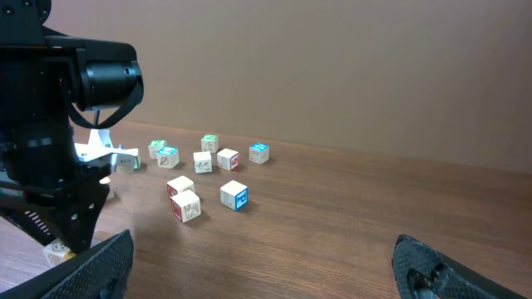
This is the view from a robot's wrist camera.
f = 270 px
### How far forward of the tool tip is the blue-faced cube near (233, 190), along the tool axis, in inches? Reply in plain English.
Roughly 10.4 in.

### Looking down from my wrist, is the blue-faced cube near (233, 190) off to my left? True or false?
true

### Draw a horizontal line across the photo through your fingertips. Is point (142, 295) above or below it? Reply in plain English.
Point (142, 295) appears below the fingertips in the photo.

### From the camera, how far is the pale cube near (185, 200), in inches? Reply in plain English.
Somewhere near 14.7 in.

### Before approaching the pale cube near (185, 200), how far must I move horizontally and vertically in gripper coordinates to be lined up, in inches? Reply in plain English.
To line the gripper up with the pale cube near (185, 200) in its own frame, it should move 4.3 in left and 5.9 in down.

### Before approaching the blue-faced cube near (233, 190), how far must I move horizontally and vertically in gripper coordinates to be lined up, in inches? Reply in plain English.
Move the gripper 1.8 in left and 5.9 in down.

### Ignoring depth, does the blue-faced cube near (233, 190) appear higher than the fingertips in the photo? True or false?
True.

